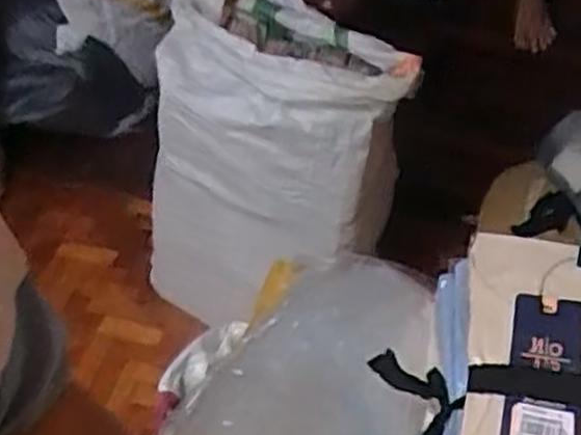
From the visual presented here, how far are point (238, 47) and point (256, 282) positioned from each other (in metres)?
0.472

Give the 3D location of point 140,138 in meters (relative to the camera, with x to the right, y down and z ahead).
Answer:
(-0.375, -0.199, 2.087)

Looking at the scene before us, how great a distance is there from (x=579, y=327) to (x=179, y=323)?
1268mm

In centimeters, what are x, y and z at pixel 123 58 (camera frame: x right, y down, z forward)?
(-37.8, -36.0, 187.5)

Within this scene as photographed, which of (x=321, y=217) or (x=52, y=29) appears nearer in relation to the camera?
(x=321, y=217)

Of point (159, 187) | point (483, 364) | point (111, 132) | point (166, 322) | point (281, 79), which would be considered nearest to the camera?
point (483, 364)

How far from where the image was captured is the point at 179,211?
1.590 metres

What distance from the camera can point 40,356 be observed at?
0.392m

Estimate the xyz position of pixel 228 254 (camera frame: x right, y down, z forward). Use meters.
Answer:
(-0.117, 0.070, 1.571)

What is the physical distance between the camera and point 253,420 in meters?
0.612

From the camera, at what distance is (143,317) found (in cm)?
175.3

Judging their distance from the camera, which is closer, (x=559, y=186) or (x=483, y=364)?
(x=483, y=364)

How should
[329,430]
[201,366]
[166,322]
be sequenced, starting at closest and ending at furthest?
1. [329,430]
2. [201,366]
3. [166,322]

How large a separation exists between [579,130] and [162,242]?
85.6 cm

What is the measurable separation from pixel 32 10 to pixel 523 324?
1.571 meters

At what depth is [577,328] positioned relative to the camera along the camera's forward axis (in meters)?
0.526

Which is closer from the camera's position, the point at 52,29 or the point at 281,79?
the point at 281,79

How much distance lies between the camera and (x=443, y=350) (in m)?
0.585

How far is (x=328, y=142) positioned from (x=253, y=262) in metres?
0.369

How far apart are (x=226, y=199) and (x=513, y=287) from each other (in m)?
0.954

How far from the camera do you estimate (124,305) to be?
1796mm

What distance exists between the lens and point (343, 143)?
129.9 centimetres

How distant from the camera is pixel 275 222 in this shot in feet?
4.667
